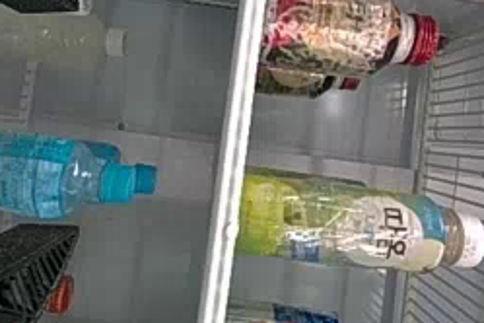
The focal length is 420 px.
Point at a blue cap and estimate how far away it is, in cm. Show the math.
Pixel: (117, 187)
Edges: (117, 164), (117, 201)
Span in pixels = 201 - 164 = 37 px
Actual span ≈ 2.8 cm
Depth = focal length · actual span / span in pixels = 420 · 2.8 / 37 = 31.8 cm
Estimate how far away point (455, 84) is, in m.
0.551
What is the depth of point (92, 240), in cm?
59.8
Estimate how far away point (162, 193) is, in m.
0.598
